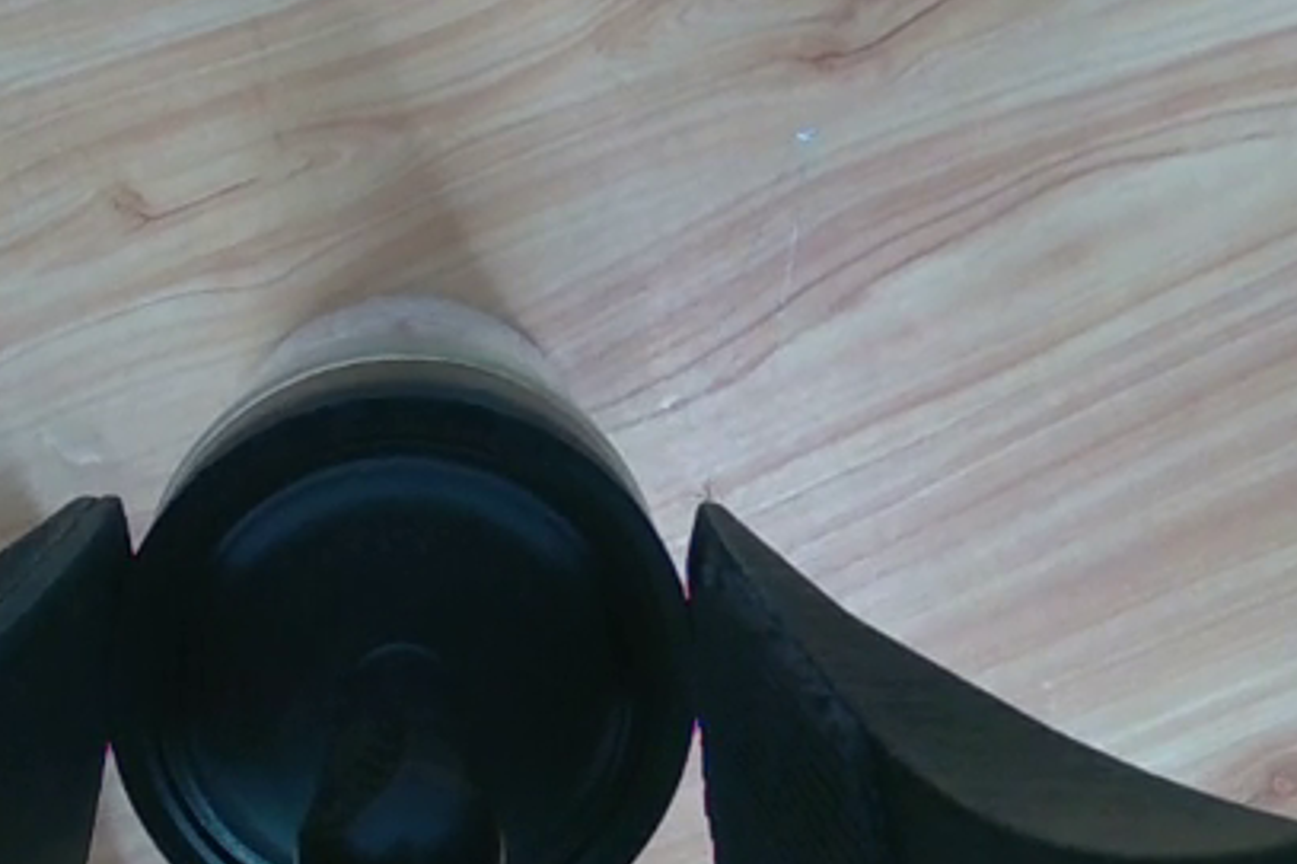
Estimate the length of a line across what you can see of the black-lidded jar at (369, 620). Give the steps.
True span ≈ 5.9 cm
Opposite edges: (185, 464), (639, 850)
Span in the image = sqrt((639 - 185)^2 + (850 - 464)^2) = 596 px
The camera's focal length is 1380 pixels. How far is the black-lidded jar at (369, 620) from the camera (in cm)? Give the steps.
Distance = focal length * true span / span in the image = 1380 * 5.9 / 596 = 13.7 cm
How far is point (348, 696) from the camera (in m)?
0.12
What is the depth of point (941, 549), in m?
0.25
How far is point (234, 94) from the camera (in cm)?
23.9
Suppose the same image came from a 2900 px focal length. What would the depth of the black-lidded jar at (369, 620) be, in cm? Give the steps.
Distance = focal length * true span / span in the image = 2900 * 5.9 / 596 = 28.7 cm
